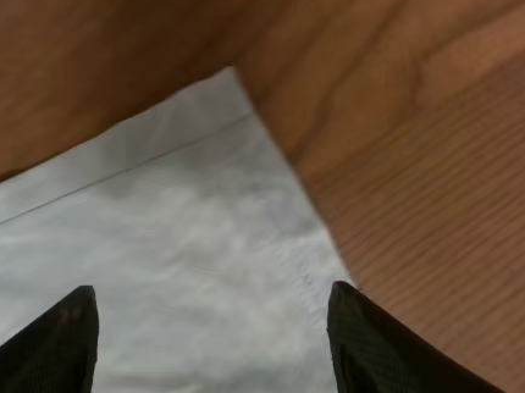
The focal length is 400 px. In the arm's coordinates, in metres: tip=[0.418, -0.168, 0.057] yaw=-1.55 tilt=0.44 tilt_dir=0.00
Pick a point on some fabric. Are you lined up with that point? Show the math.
Fabric: pixel (162, 216)
Where the gripper would land: (209, 261)
Offset right in the picture ≈ -0.019 m
Offset up in the picture ≈ 0.017 m
Picture right, in the arm's axes = (cos(yaw), sin(yaw)) = (cos(-1.55), sin(-1.55)) = (0.021, -1.000)
Picture up, in the arm's axes = (-sin(yaw), cos(yaw)) = (1.000, 0.021)
Move = offset right × picture right + offset up × picture up = -0.019 × (0.021, -1.000) + 0.017 × (1.000, 0.021) = (0.017, 0.019) m
Target = tip + move = (0.418, -0.168) + (0.017, 0.019) = (0.435, -0.149) m
Length of the move = √(0.017² + 0.019²) = 0.025 m
Lined up (within 0.02 m)? 0.025 ≥ 0.02, so no
